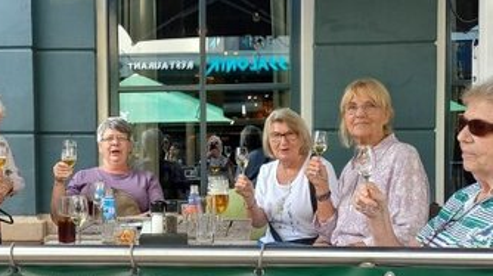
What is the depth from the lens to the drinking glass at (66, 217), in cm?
441.0
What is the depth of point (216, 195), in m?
4.629
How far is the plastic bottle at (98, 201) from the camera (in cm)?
488.3
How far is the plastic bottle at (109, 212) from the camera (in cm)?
469.9
